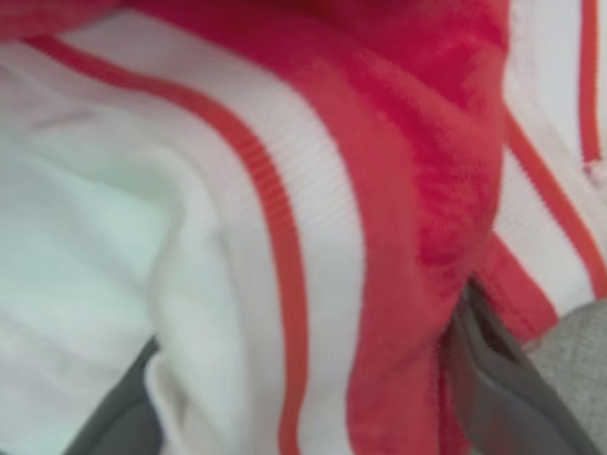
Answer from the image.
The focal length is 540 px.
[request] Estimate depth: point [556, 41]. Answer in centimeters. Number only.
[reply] 9.8
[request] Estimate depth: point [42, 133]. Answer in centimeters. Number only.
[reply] 8.0
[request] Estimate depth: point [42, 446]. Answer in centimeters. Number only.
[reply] 8.6
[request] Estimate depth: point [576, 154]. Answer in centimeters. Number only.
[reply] 9.5
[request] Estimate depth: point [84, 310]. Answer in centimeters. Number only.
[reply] 8.6
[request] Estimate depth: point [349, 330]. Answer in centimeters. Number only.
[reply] 7.9
